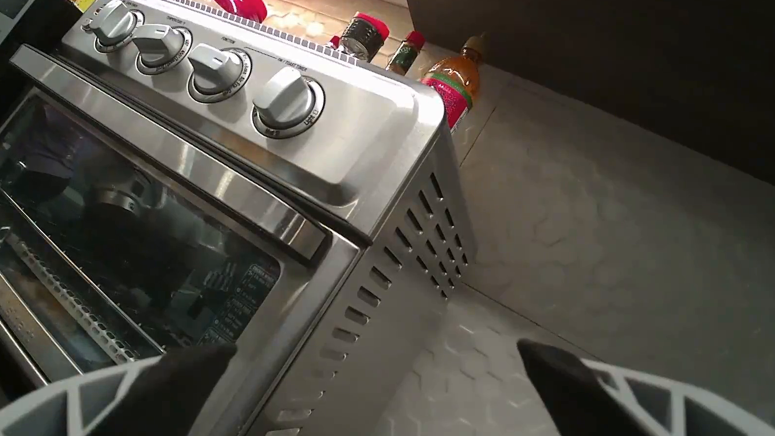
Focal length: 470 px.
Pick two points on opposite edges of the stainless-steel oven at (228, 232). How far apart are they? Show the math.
Physical span ~ 48.0 cm
Edge pixels: (73, 28), (373, 423)
Apparent span = sqrt((373 - 73)**2 + (423 - 28)**2) = 496 px
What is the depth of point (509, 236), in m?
0.636
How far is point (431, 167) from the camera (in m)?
0.312
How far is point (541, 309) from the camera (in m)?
0.598
